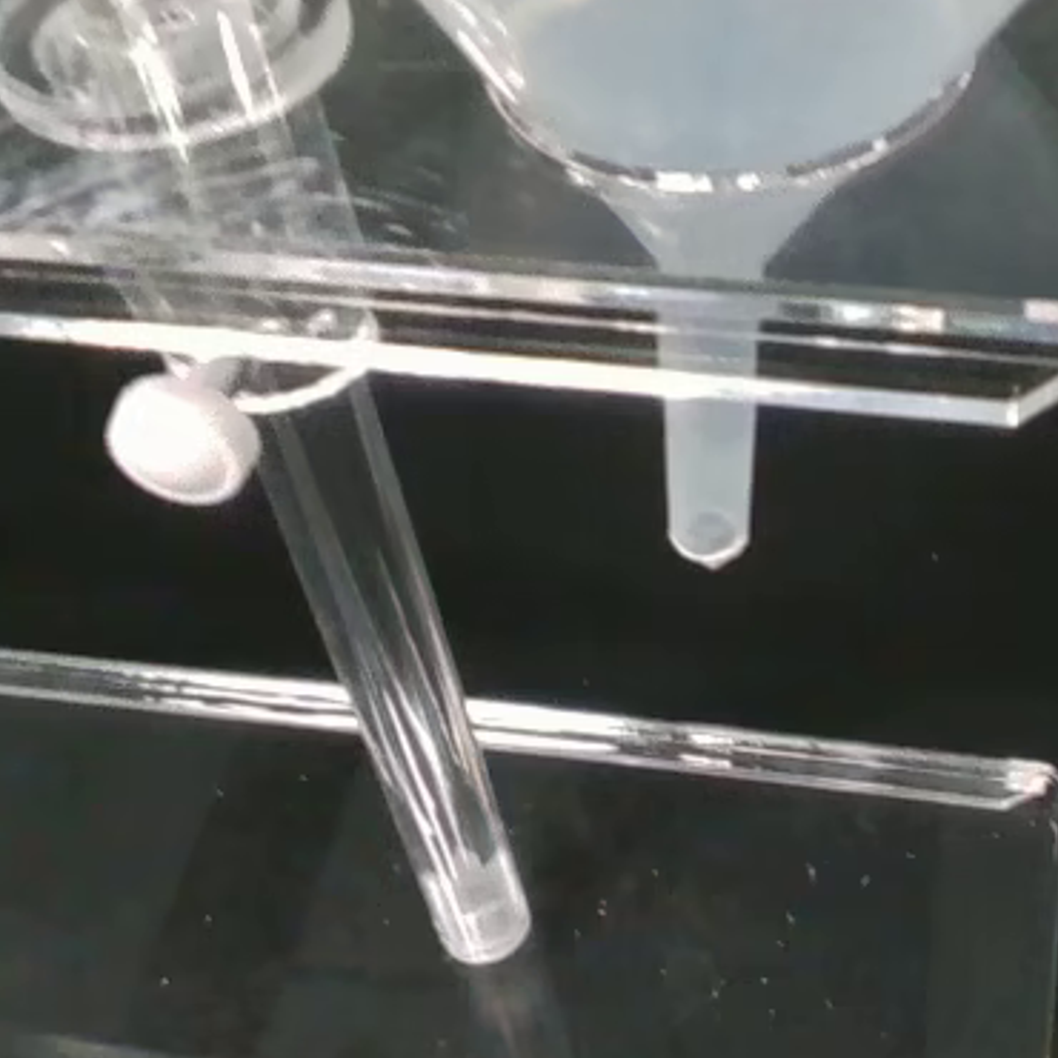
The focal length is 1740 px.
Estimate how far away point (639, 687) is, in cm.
34.9
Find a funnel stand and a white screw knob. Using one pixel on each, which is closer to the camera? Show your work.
Funnel stand: pixel (913, 979), depth: about 30.0 cm
White screw knob: pixel (184, 433), depth: about 17.7 cm
Comparison: 17.7 < 30.0
Closer to the camera: white screw knob
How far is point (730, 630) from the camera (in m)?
0.36
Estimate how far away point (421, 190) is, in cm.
15.1
